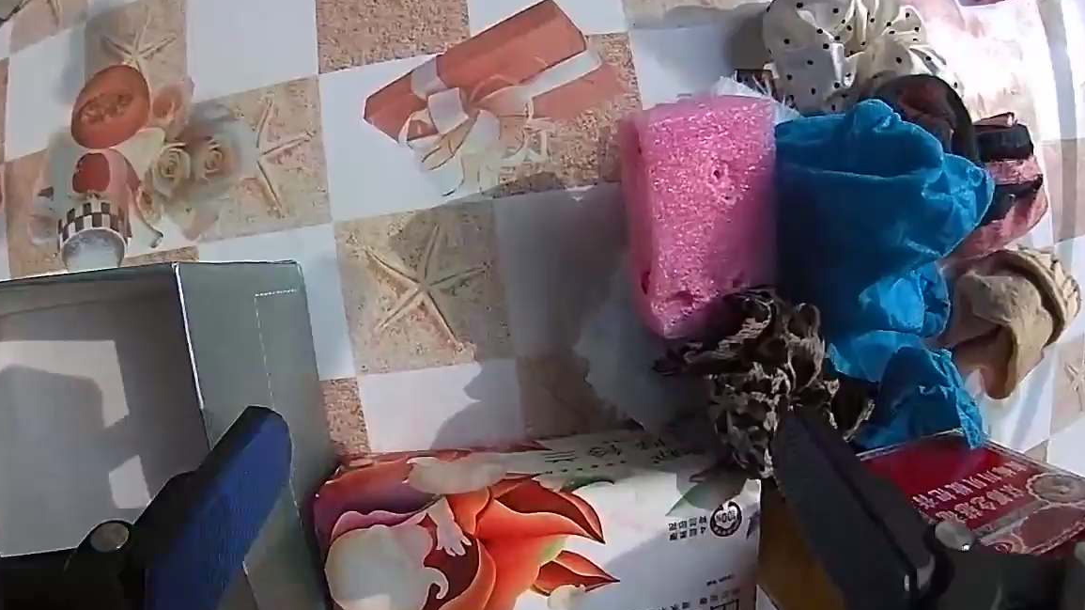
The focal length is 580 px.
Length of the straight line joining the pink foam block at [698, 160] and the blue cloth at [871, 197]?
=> About 0.052 m
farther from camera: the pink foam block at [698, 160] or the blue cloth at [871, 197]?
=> The pink foam block
